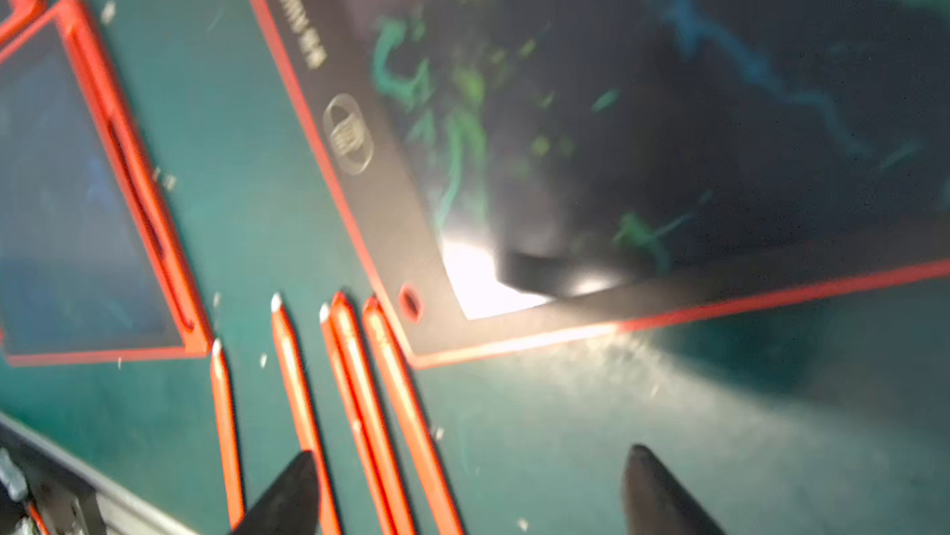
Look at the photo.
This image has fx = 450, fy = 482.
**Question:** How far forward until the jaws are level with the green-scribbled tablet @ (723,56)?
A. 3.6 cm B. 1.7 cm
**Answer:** A

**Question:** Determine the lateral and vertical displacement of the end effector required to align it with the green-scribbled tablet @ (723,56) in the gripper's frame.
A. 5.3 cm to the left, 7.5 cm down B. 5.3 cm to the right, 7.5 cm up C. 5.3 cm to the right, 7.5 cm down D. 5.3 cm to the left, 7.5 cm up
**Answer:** B

